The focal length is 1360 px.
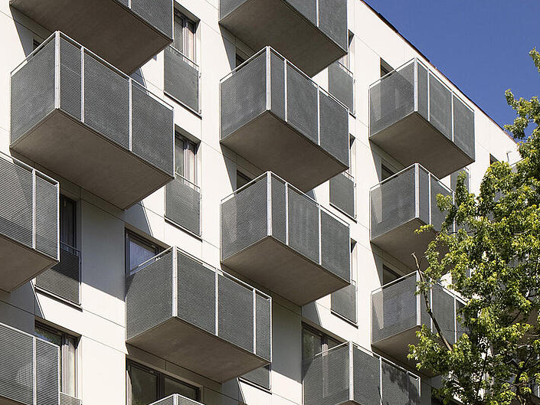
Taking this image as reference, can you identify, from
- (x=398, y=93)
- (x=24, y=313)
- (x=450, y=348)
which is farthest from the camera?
(x=398, y=93)

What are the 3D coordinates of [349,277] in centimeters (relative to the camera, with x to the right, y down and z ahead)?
(164, 156, 2853)

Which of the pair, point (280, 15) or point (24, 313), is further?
point (280, 15)

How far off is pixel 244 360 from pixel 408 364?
762cm

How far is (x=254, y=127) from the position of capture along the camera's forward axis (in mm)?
27515

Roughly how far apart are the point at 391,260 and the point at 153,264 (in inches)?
413

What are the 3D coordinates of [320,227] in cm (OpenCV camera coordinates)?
(100, 51, 2748)

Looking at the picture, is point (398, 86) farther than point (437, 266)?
Yes

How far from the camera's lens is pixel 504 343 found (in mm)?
25920

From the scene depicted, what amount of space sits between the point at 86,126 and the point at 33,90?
3.66 feet

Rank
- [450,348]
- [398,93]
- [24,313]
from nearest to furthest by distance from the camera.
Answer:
1. [24,313]
2. [450,348]
3. [398,93]

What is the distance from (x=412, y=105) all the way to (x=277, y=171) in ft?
18.8

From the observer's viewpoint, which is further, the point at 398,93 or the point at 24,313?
the point at 398,93

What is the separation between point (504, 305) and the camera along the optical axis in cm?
2624

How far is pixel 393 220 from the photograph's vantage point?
31991mm

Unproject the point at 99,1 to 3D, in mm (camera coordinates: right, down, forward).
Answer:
(-3017, -3566, 23958)

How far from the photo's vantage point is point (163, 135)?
78.9ft

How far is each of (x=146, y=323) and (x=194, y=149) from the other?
5.02 m

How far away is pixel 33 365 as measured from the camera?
19622 mm

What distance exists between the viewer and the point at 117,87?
23090mm

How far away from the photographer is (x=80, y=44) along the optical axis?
972 inches

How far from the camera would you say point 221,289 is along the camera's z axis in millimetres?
24383

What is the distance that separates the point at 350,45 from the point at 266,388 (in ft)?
35.9
